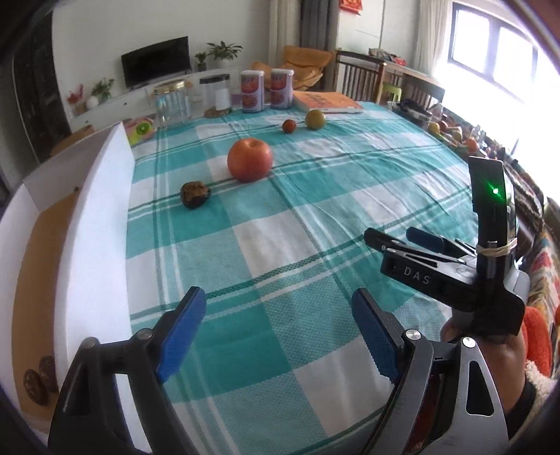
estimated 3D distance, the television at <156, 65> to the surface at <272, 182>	280.2 cm.
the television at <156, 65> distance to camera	173.0 cm.
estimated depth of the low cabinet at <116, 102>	170.2 cm.
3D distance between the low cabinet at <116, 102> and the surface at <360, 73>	278.8 cm.
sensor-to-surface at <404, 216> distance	28.1 cm.
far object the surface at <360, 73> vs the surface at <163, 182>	The surface at <360, 73>.
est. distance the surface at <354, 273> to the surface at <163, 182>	31.5 cm.
